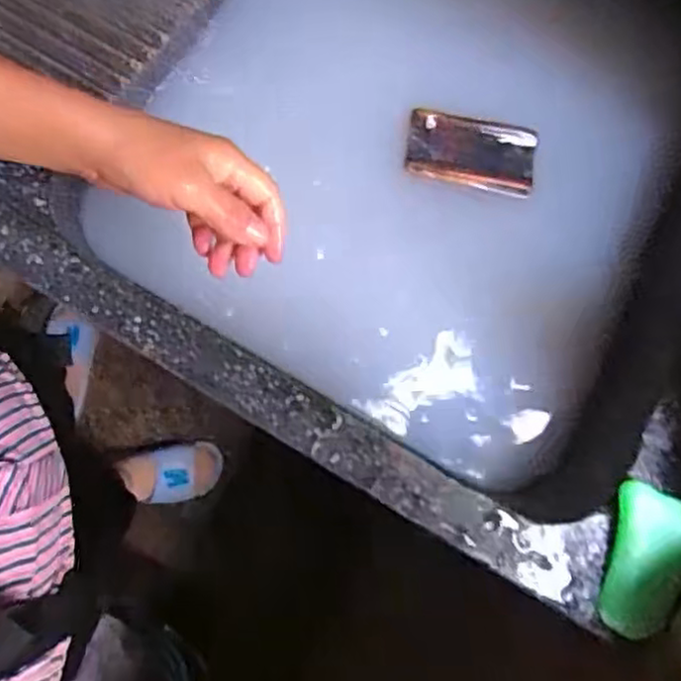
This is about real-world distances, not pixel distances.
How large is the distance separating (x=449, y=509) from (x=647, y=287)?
0.940 ft

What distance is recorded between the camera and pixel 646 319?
62.5 cm

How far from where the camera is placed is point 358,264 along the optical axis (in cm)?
71.7

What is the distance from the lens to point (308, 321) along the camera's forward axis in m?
0.747

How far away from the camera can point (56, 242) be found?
451 millimetres

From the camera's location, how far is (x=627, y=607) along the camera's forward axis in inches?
19.10

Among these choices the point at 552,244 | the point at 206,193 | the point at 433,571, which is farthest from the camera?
the point at 433,571

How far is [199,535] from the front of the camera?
4.229 feet

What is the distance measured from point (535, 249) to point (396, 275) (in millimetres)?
141

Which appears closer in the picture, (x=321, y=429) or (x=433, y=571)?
(x=321, y=429)

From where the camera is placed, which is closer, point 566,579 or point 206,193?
point 206,193

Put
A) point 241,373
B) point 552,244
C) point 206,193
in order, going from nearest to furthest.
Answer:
1. point 206,193
2. point 241,373
3. point 552,244

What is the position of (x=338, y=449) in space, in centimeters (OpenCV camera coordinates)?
(-0.5, 6.8, 46.9)

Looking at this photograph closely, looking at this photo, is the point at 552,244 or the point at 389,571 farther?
the point at 389,571

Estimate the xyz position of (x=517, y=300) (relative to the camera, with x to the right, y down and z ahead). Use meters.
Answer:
(0.168, -0.046, 0.678)

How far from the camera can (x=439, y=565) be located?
1222 mm

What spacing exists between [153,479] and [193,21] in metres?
0.832

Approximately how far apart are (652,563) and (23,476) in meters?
0.398

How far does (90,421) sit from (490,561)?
92.5 cm

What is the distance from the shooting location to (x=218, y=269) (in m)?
0.411

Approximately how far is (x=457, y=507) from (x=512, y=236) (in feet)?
0.946

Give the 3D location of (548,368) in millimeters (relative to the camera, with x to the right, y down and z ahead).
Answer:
(190, 18, 672)

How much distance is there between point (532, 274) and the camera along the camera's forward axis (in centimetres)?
66.4
